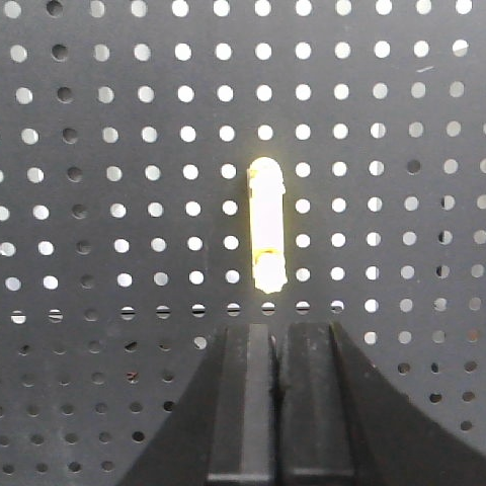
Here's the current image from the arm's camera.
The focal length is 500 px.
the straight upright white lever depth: 20.3 centimetres
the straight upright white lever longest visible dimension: 5.7 centimetres
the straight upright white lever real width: 1.3 centimetres
